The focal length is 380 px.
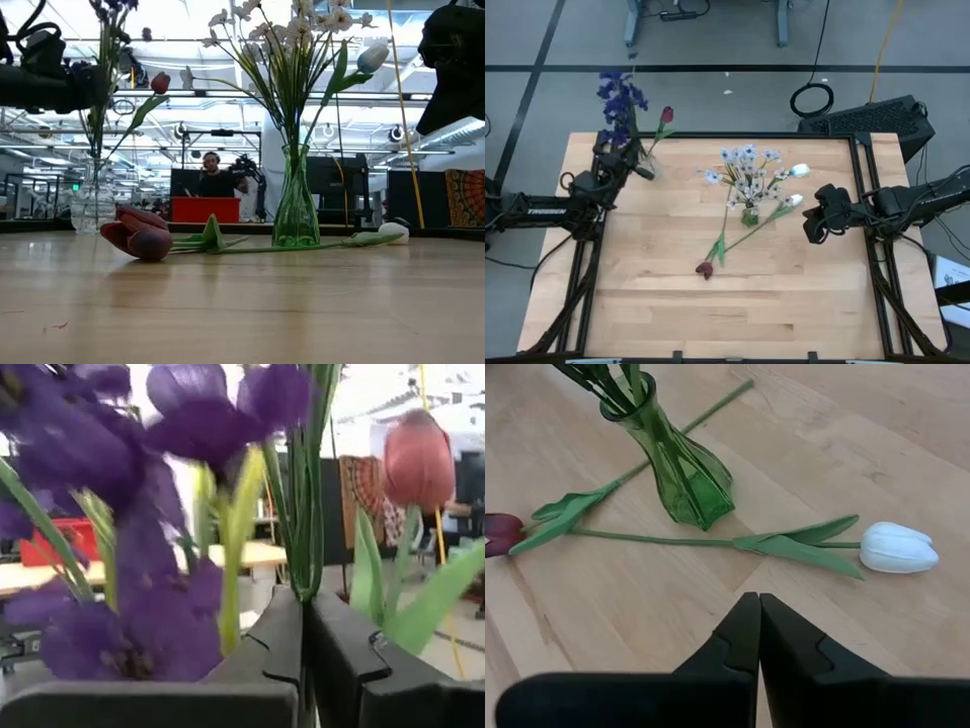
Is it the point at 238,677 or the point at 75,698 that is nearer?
the point at 75,698

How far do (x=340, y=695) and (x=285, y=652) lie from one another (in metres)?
0.015

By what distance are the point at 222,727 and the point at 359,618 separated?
5.3 centimetres

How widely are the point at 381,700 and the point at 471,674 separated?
9.111 feet

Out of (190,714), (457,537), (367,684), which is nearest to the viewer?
(190,714)

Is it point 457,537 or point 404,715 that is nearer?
point 404,715

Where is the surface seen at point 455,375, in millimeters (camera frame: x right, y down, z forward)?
(2359, -1897, 4044)

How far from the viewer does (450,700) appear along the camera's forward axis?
0.114 ft

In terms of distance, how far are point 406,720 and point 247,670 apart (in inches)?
1.01

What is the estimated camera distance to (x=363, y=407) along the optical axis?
163.32 inches

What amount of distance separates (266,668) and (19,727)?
0.117 feet

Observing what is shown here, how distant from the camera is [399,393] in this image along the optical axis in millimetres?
4094

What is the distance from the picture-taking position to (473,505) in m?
3.575

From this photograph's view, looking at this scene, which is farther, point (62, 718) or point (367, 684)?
point (367, 684)

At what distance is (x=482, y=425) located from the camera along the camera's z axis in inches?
159.95

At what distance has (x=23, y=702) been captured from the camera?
36 mm

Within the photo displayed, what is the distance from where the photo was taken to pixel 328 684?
8.1cm

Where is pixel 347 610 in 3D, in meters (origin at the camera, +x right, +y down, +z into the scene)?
(0.024, 0.015, 0.085)

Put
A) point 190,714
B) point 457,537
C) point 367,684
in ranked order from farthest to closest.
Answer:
1. point 457,537
2. point 367,684
3. point 190,714

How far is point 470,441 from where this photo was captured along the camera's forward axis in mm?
4078

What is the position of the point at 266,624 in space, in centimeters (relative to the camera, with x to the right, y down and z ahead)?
(0.5, 1.6, 8.0)

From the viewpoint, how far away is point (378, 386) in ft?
13.445

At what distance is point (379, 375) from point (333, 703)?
4.680m
